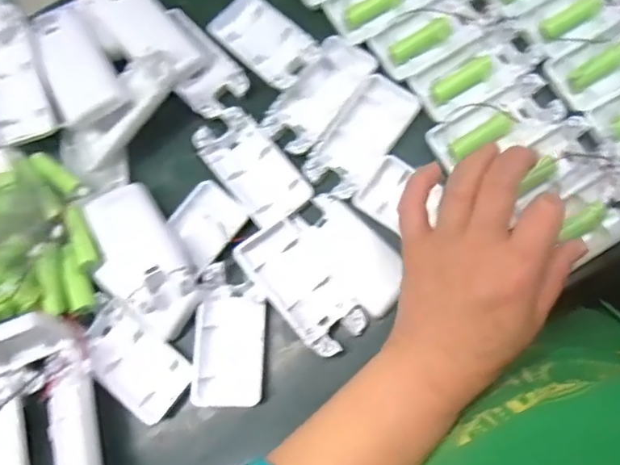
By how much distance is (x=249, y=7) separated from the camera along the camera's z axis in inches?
17.08

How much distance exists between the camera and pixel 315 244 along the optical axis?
38.2cm

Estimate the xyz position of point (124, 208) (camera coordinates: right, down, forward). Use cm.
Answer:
(-12.9, -1.7, 39.2)

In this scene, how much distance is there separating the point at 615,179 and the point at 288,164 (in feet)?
0.77

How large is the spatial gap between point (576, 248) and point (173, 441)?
29.2 cm

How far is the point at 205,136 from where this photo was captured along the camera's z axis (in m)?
0.41

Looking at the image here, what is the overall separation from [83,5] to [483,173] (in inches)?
12.92

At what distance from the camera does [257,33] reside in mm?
429

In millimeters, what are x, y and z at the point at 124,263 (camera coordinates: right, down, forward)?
(-127, 21, 386)

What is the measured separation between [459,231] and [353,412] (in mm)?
117

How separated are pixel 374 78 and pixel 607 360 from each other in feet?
0.83

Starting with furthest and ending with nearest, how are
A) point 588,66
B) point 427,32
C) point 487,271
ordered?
point 427,32
point 588,66
point 487,271

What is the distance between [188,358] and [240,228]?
0.10 m

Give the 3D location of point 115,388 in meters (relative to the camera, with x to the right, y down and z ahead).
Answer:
(-0.133, 0.107, 0.384)

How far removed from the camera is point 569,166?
0.38m

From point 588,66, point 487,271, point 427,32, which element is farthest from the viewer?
point 427,32

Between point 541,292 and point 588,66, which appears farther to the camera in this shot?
point 588,66

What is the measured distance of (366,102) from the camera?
1.338 ft

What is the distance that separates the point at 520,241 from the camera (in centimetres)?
27.8

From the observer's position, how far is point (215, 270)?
388 millimetres

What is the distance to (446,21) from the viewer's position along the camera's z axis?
0.41 m

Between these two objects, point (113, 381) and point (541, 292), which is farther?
point (113, 381)

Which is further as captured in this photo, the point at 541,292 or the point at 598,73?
the point at 598,73
